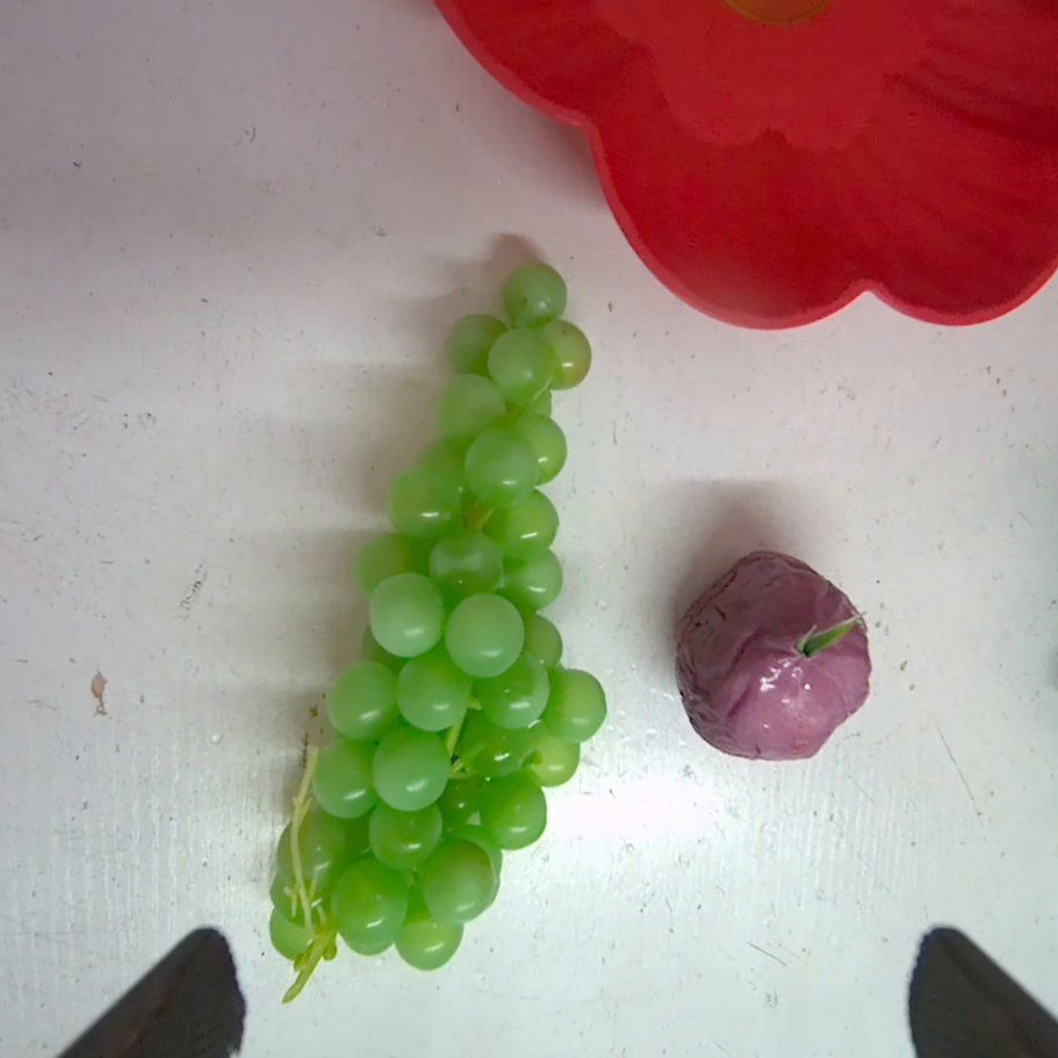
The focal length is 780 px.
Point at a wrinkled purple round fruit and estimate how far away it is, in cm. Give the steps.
Position in the image: (770, 642)
Edge pixels: (699, 734), (839, 590)
Apparent span = sqrt((839 - 699)**2 + (734 - 590)**2) = 201 px
Actual span ~ 5.7 cm
Depth = focal length * actual span / apparent span = 780 * 5.7 / 201 = 22.1 cm
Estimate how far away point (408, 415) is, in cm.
22.8
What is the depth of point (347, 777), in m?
0.19
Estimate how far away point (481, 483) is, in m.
0.19
